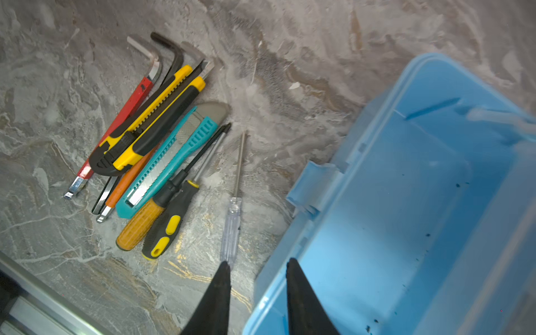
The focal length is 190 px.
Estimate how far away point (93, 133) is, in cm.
21.9
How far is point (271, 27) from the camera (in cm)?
22.2
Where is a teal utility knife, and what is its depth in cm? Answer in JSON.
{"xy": [200, 122], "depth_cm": 20.3}
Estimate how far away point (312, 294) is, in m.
0.070
